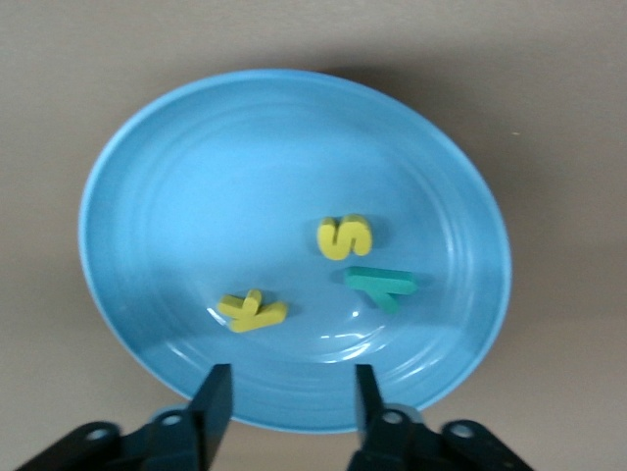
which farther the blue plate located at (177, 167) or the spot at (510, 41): the blue plate located at (177, 167)
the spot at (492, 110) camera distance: 15.5 cm
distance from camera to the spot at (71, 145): 17.9 cm
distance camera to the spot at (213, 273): 19.7 cm
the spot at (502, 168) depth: 16.6 cm
